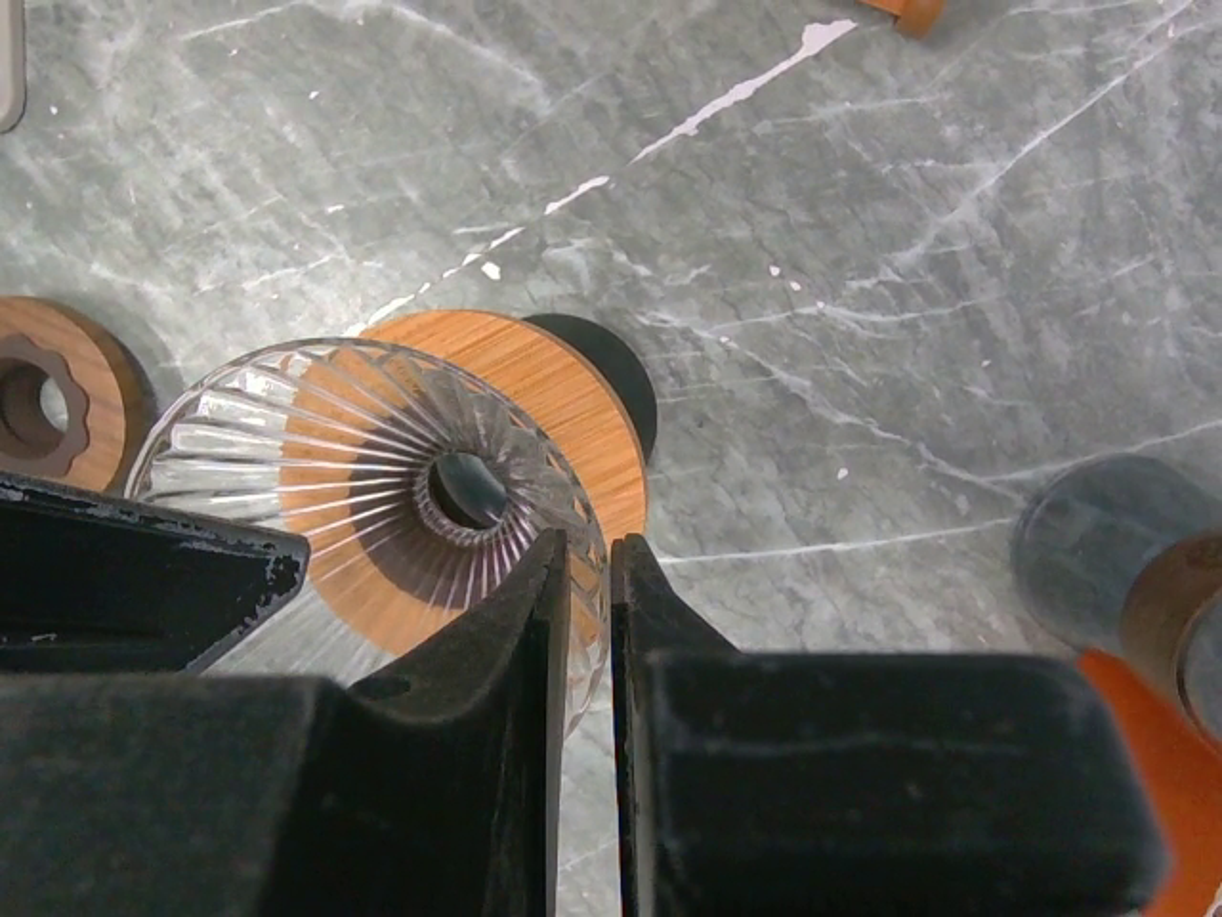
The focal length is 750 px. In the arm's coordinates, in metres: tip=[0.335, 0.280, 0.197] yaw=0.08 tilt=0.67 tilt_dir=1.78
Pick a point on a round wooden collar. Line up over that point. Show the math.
Round wooden collar: at (527, 363)
Going straight down, the gripper lands at: (631, 481)
Gap right in the image ~ -0.026 m
Gap up in the image ~ 0.030 m
Image right, in the arm's axes = (cos(yaw), sin(yaw)) = (cos(0.08), sin(0.08)) = (0.997, 0.080)
Image up, in the arm's axes = (-sin(yaw), cos(yaw)) = (-0.080, 0.997)
Move = gap right * image right + gap up * image up = -0.026 * (0.997, 0.080) + 0.030 * (-0.080, 0.997) = (-0.028, 0.028) m
New position = tip + move = (0.335, 0.280) + (-0.028, 0.028) = (0.307, 0.308) m
Distance to move = sqrt((-0.028)**2 + 0.028**2) = 0.040 m
Already lined up (within 0.02 m)? 0.040 >= 0.02, so no
